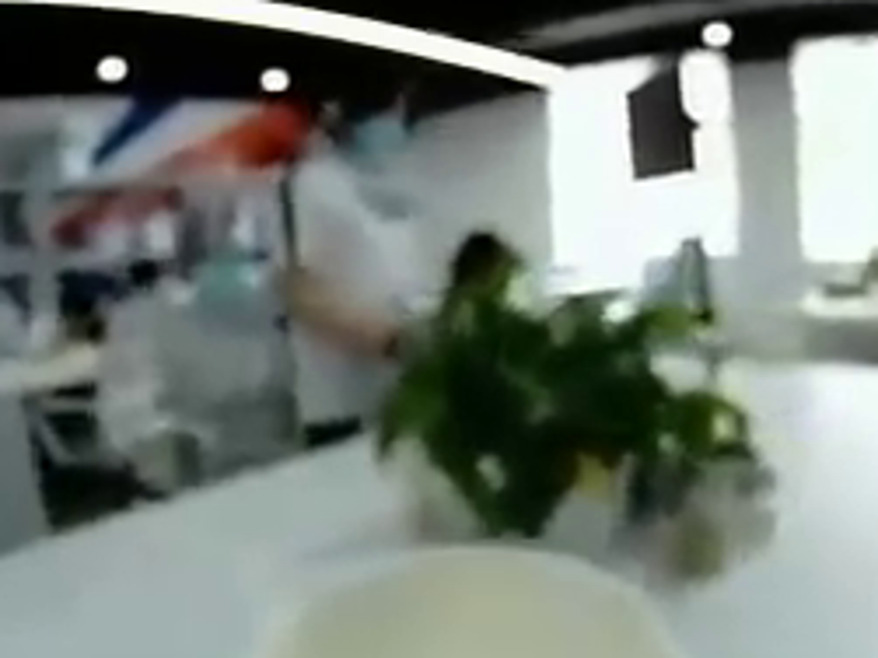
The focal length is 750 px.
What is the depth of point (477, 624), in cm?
11.2
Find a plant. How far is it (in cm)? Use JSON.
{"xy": [522, 404], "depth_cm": 67.4}
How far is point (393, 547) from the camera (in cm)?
87.4
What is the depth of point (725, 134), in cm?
514.2
